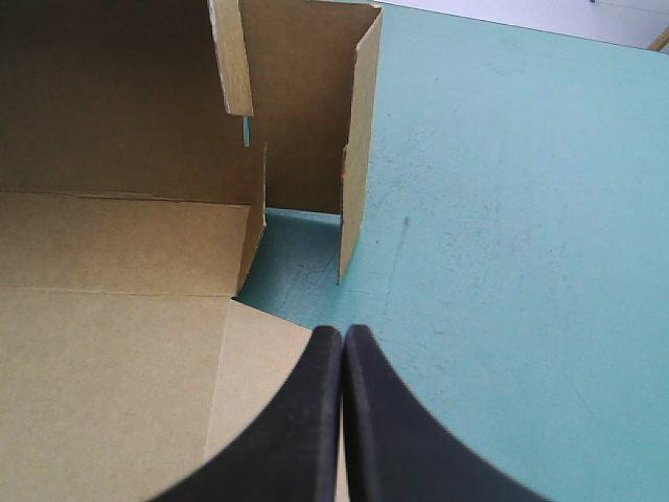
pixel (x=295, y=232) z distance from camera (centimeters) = 46.5
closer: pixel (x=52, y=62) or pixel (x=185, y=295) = pixel (x=52, y=62)
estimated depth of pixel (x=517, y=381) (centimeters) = 40.0
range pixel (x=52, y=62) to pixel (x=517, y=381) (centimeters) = 39.5
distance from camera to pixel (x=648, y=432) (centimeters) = 38.6
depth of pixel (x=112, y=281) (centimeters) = 40.4
